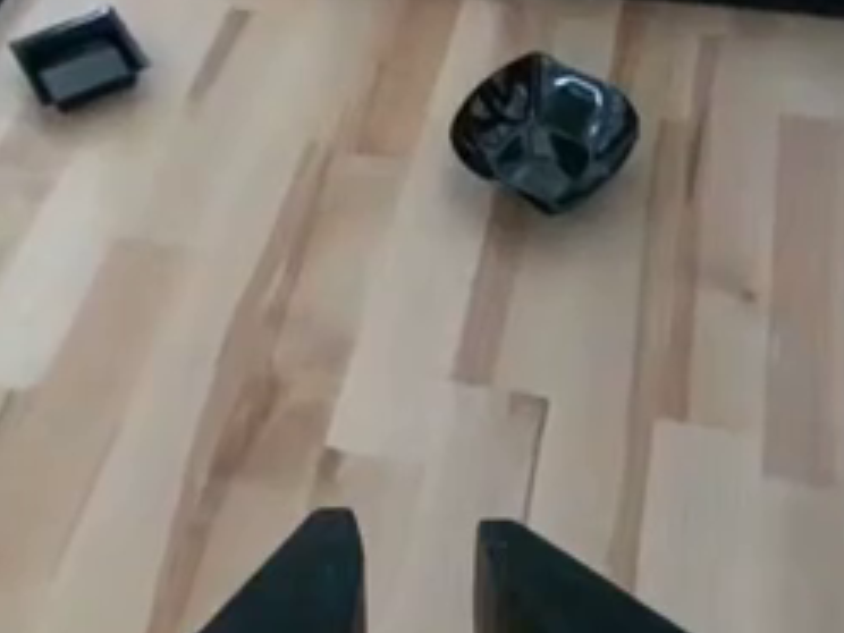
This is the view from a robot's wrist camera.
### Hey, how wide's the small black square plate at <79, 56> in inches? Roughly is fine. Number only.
2

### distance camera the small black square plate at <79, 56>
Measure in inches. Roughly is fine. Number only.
24

